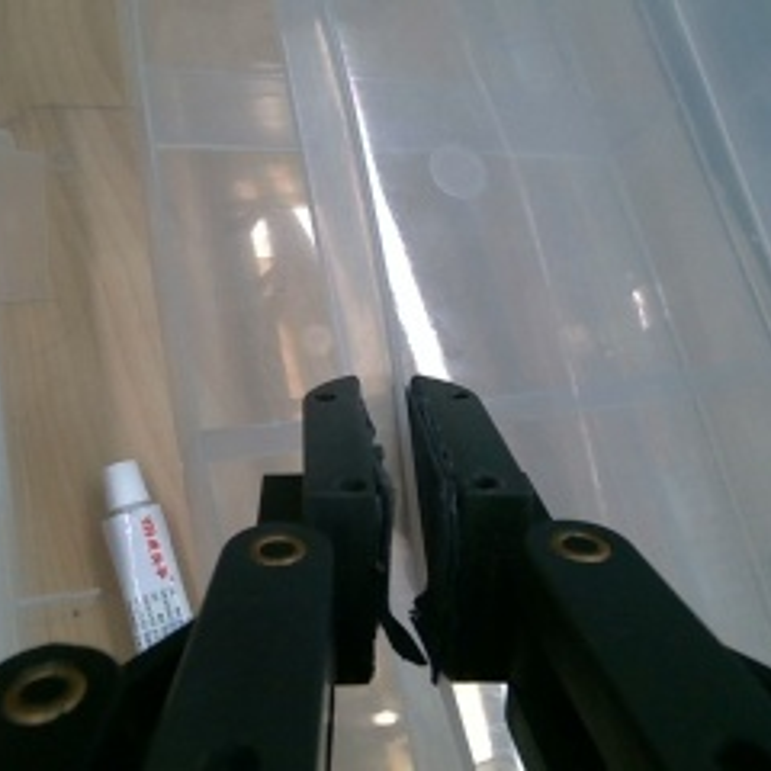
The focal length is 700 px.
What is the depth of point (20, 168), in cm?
29.1
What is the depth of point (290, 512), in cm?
8.9
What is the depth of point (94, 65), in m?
0.32
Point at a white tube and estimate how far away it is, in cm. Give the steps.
Location: (136, 522)
Edges: (115, 561), (167, 546)
Size in pixels = √((167 − 115)² + (561 − 546)²) = 54 px
Actual size ≈ 1.8 cm
Depth = focal length × actual size ÷ size in pixels = 700 × 1.8 ÷ 54 = 23.3 cm
